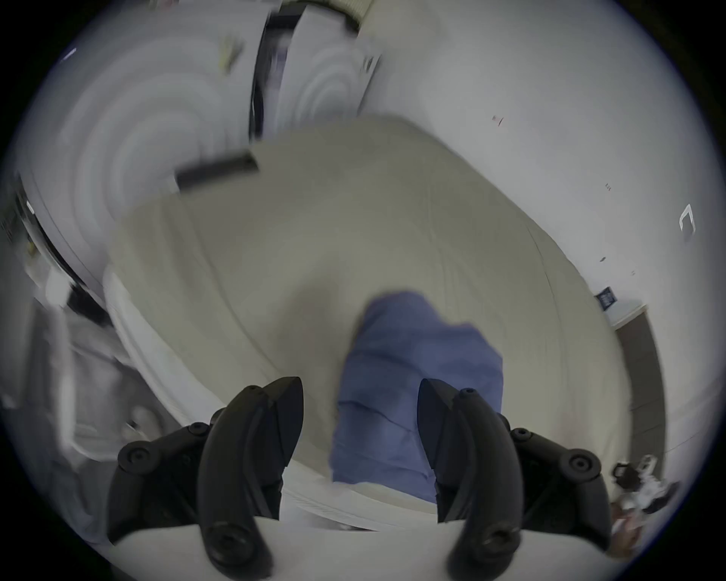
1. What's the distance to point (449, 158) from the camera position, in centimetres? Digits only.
80.8
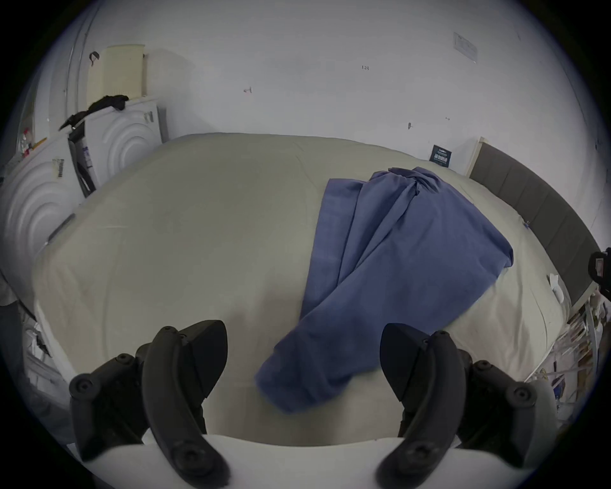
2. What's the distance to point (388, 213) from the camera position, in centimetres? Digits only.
27.5
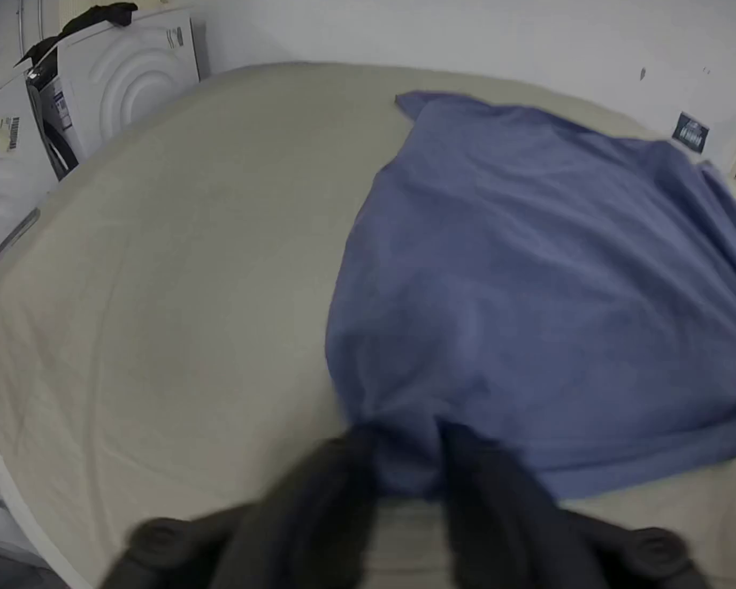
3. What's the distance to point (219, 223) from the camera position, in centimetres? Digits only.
22.5
